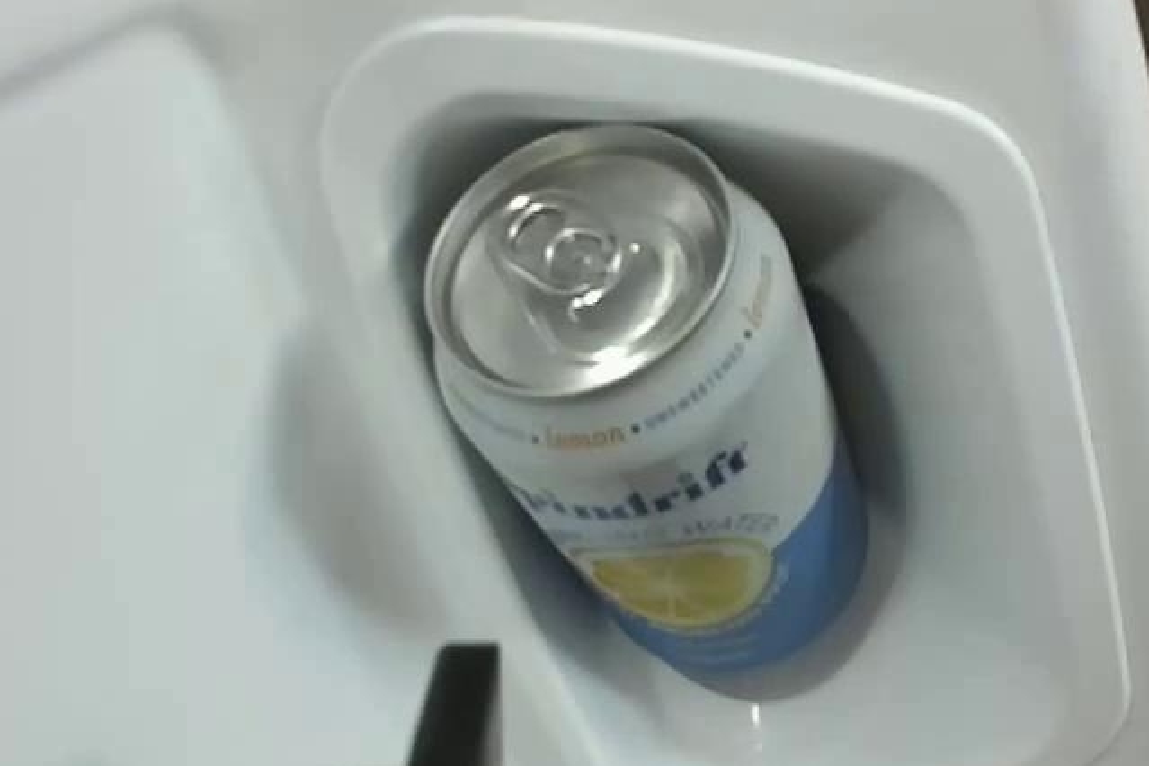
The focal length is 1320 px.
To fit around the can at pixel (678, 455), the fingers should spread 6.7 centimeters.
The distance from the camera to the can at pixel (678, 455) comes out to 24.1 centimeters.
